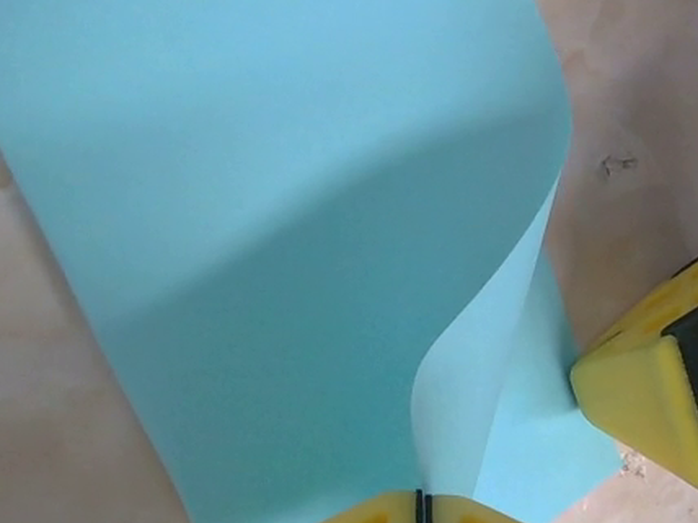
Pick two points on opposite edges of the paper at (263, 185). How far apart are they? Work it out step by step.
Physical span ~ 12.2 cm
Endpoints: (48, 239), (567, 110)
Span in pixels = sqrt((567 - 48)**2 + (239 - 110)**2) = 535 px
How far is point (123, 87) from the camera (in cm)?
12.0
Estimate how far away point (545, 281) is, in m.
0.16
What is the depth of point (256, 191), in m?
0.13
